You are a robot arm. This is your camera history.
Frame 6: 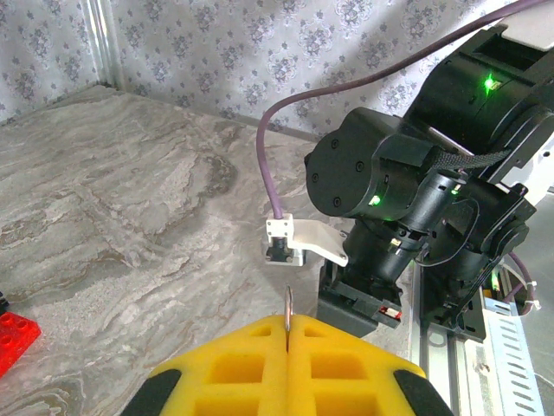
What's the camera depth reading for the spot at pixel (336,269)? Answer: 28.3 cm
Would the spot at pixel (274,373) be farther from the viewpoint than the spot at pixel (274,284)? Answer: nope
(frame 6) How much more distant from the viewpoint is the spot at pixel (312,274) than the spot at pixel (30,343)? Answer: 10.6 cm
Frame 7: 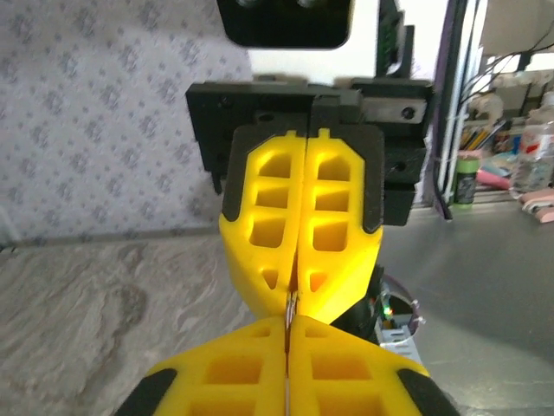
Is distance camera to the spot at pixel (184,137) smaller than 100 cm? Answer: yep
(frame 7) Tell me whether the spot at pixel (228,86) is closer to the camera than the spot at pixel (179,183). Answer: yep
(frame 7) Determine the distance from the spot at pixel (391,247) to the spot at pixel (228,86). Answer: 58.0 cm
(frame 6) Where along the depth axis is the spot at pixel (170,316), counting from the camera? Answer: 35.4 cm
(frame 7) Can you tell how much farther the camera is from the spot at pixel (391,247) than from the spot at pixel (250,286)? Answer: 55.1 cm
